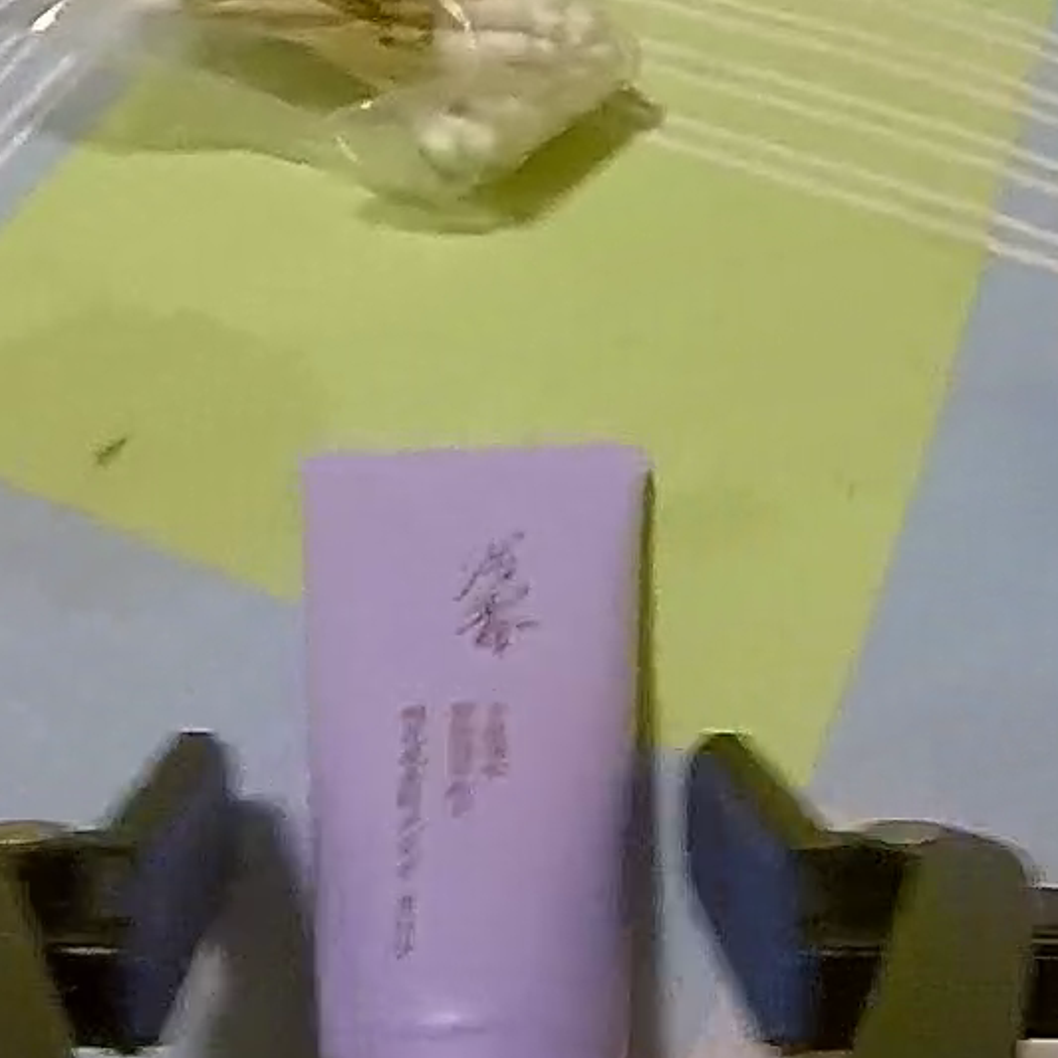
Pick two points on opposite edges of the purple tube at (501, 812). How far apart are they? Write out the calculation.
Real size ~ 3.0 cm
Edge pixels: (314, 812), (632, 812)
Apparent size = 632 - 314 = 318 px
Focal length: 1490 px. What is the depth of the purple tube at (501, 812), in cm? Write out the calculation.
Distance = focal length * real size / apparent size = 1490 * 3.0 / 318 = 14.1 cm
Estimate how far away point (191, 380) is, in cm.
21.0
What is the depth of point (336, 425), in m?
0.204
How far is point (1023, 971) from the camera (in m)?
0.077
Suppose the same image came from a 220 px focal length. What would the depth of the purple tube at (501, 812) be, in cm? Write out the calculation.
Distance = focal length * real size / apparent size = 220 * 3.0 / 318 = 2.1 cm
